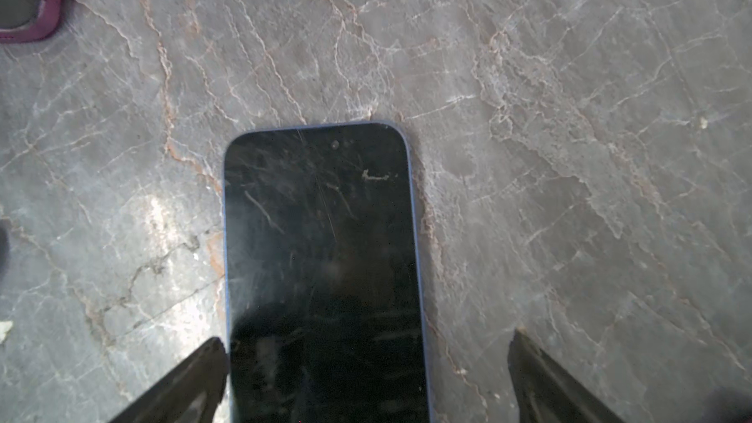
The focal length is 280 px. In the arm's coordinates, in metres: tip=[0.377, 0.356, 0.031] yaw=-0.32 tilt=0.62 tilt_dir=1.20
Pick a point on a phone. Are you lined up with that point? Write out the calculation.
Phone: at (328, 368)
Where the gripper would land if lowered vertically: (361, 345)
Gap right in the picture ≈ -0.011 m
Gap up in the picture ≈ -0.007 m
Picture right, in the arm's axes = (cos(yaw), sin(yaw)) = (cos(-0.32), sin(-0.32)) = (0.949, -0.315)
Picture up, in the arm's axes = (-sin(yaw), cos(yaw)) = (0.315, 0.949)
Move = gap right × picture right + gap up × picture up = -0.011 × (0.949, -0.315) + (-0.007) × (0.315, 0.949) = (-0.013, -0.003) m
New position = tip + move = (0.377, 0.356) + (-0.013, -0.003) = (0.364, 0.353) m
Distance to move = √((-0.013)² + (-0.003)²) = 0.013 m
Lined up (within 0.02 m)? 0.013 < 0.02, so yes
